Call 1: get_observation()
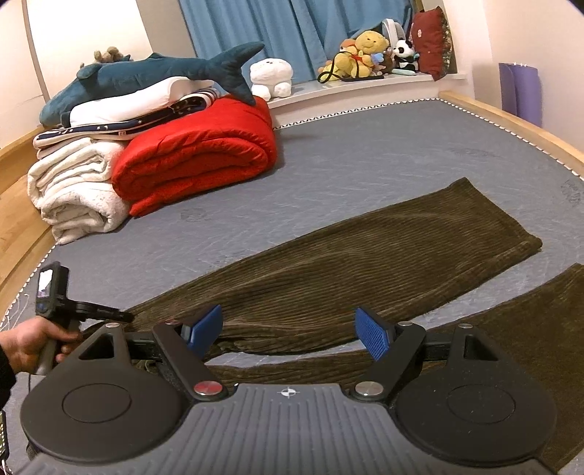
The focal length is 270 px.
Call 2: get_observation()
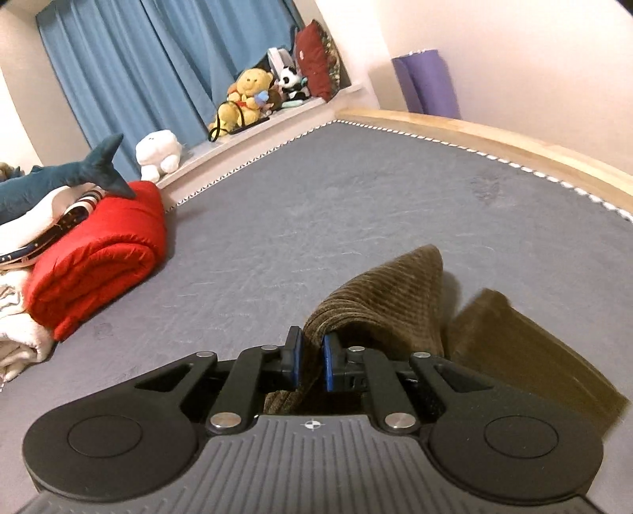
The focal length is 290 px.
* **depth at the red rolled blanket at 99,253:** 26.2 inches.
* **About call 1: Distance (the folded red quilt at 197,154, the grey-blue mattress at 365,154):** 19.9 inches.
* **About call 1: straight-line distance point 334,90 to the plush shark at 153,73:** 32.1 inches.
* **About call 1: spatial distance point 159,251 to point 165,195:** 11.6 inches.
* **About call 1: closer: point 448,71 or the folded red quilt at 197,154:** The folded red quilt at 197,154.
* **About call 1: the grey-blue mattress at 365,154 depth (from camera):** 30.0 inches.
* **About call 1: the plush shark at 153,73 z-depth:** 31.1 inches.
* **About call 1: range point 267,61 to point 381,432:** 57.5 inches.
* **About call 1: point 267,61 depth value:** 45.1 inches.
